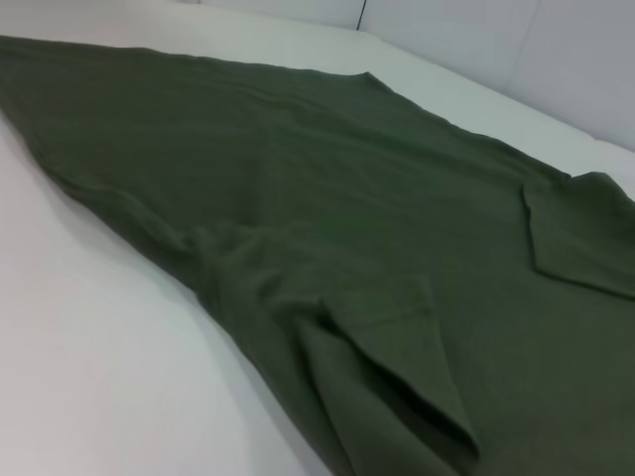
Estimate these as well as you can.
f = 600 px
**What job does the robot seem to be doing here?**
Probably folding or flattening a garment

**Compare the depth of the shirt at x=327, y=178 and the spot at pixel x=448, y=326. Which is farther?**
Looks like the shirt at x=327, y=178.

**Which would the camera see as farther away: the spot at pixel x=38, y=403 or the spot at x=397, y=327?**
Farther: the spot at x=397, y=327

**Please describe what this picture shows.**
A dark green piece of clothing or cloth is spread out on a white surface, with some parts bunched or folded over and a pale background behind it.

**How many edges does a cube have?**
Twelve edges

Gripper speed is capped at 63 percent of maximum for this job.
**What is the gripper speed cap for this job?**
The gripper speed is capped at 63 percent of maximum.

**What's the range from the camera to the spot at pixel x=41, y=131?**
The camera is 429 mm from the spot at pixel x=41, y=131.

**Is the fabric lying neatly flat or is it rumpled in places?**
Rumpled and partly folded over

